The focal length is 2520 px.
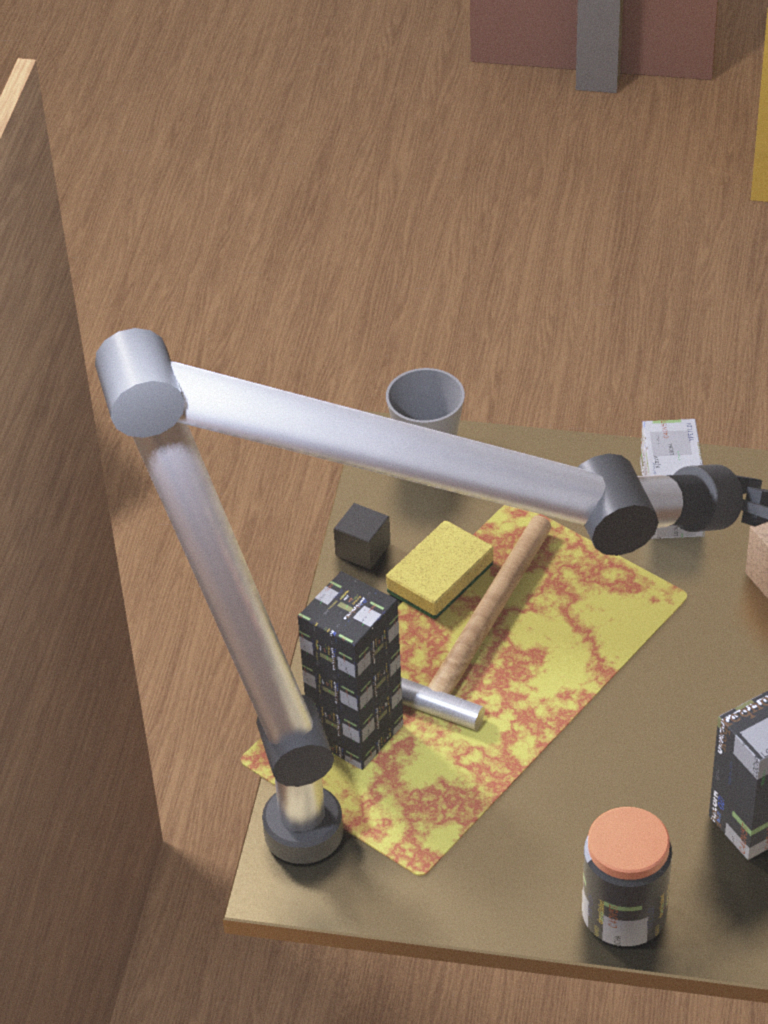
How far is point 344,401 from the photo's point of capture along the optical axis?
4.39m

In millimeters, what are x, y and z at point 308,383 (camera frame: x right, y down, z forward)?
(-133, -226, 4428)

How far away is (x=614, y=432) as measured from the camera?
14.161ft

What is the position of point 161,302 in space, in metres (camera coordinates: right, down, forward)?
(-0.405, -0.381, 4.591)

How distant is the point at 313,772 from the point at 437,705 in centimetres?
24.3

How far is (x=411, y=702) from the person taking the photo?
105.26 inches

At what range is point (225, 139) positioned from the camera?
4919 mm

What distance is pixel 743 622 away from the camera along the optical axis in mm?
2761

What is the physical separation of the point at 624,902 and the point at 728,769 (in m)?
0.18

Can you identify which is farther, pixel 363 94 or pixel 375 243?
pixel 363 94

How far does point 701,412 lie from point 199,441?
86.5 cm

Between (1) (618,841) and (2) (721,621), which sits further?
(2) (721,621)

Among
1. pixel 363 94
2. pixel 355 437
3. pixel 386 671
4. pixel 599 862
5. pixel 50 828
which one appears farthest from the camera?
pixel 363 94

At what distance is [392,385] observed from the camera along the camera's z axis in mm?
2915

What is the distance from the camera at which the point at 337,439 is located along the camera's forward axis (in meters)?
2.12

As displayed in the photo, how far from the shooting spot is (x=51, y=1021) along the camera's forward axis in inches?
126.60

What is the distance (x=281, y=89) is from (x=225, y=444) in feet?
3.31
